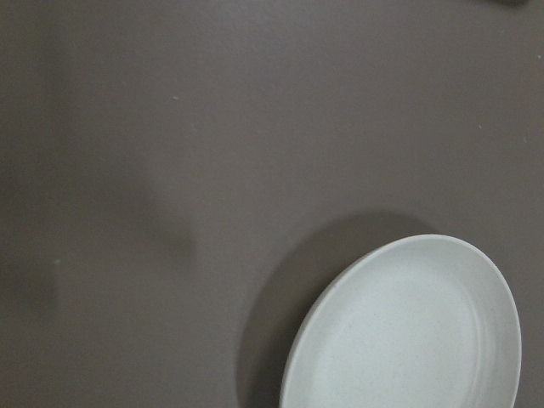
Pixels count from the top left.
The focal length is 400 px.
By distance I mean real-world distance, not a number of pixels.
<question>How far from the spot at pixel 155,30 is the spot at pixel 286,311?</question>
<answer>around 0.177 m</answer>
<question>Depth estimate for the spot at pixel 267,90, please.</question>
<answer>around 0.232 m</answer>
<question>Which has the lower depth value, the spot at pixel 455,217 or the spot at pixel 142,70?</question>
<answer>the spot at pixel 142,70</answer>
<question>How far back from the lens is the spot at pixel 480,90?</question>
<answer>around 0.301 m</answer>
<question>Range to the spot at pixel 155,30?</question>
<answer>around 0.204 m</answer>
